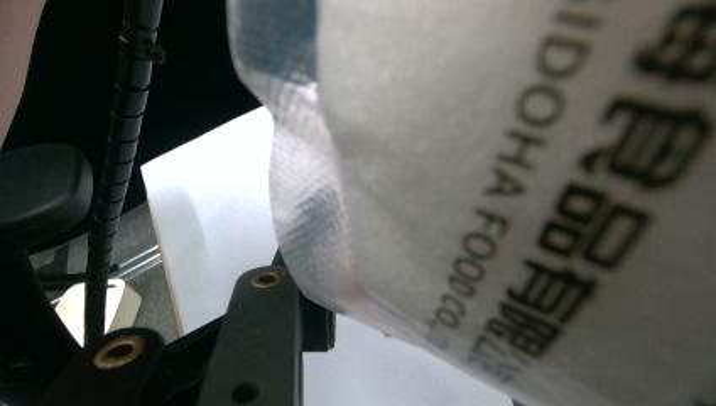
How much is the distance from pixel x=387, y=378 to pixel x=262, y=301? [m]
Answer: 0.14
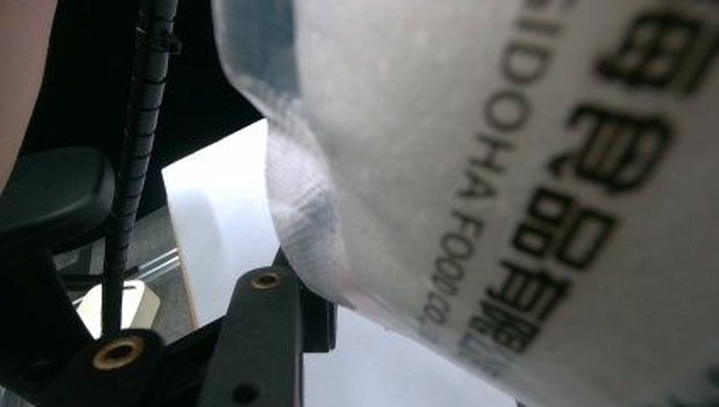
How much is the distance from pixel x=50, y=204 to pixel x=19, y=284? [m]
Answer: 0.08
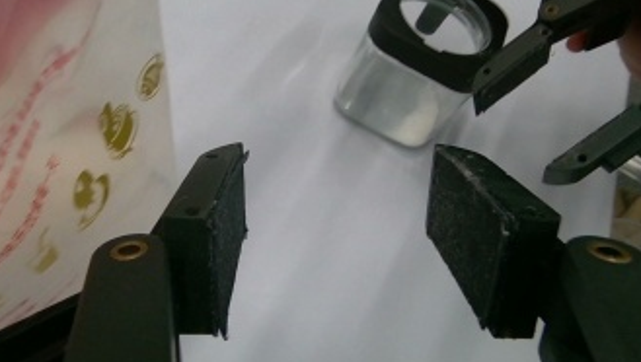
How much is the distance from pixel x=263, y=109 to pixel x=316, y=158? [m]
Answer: 0.05
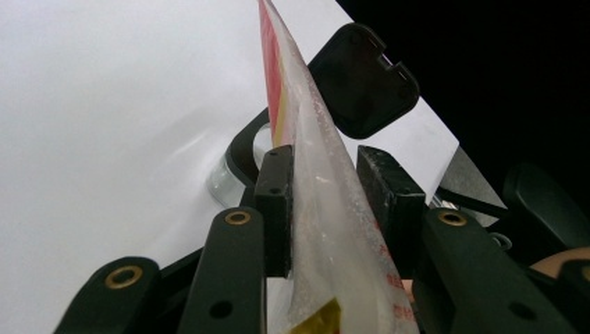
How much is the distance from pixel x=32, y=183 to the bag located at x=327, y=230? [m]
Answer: 0.24
